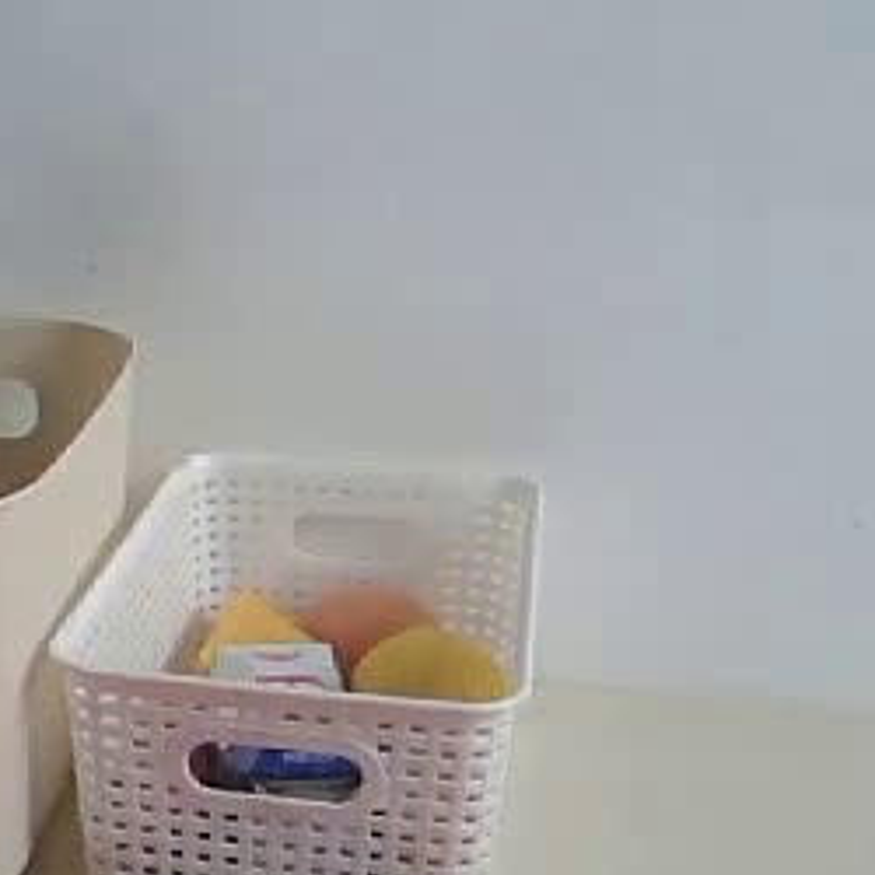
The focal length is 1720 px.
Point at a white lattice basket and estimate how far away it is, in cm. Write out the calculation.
Location: (393, 859)
Edges: (68, 671), (514, 719)
Size in the image = √((514 - 68)² + (719 - 671)²) = 449 px
Physical size ≈ 13.3 cm
Depth = focal length · physical size / size in the image = 1720 · 13.3 / 449 = 50.9 cm
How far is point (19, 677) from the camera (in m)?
0.528
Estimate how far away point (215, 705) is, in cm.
51.3
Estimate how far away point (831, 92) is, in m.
0.596
